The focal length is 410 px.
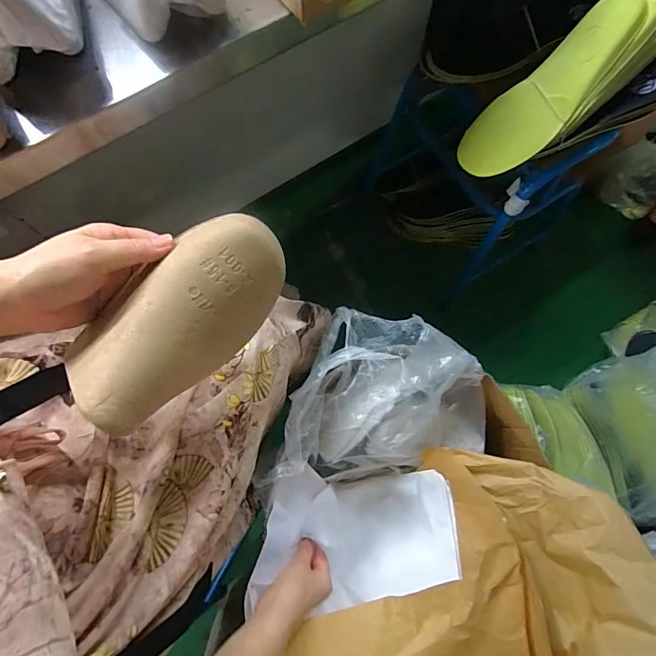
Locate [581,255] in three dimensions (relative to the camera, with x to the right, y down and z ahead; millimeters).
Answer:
(737, -211, 1187)

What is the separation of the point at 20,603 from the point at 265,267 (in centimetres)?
24.9

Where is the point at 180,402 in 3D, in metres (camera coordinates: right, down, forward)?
(-0.151, 0.076, 0.427)

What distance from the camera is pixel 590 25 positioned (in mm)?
562

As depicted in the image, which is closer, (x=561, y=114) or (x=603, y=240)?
(x=561, y=114)

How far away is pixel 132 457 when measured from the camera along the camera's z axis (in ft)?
1.378

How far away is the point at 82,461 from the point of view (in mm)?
430

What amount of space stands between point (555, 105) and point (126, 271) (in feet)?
1.978

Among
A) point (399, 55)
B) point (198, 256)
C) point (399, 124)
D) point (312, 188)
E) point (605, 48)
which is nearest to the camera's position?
point (198, 256)

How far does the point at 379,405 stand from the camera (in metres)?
0.605

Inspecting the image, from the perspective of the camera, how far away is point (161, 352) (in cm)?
31.1

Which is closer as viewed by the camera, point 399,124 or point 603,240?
point 399,124

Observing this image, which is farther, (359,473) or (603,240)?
(603,240)

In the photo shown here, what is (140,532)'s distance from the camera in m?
0.374

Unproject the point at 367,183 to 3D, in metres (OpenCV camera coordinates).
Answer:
(0.107, -0.387, 1.102)

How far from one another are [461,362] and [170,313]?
1.317 feet

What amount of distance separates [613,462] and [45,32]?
1.063 m

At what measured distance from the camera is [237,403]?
0.458m

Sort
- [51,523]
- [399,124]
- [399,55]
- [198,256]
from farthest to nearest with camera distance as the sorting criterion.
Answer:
[399,124]
[399,55]
[51,523]
[198,256]

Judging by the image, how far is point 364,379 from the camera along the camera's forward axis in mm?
597

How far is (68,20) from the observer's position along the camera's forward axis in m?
0.356

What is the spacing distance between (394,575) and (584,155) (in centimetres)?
69.7

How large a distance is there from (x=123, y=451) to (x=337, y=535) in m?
0.363
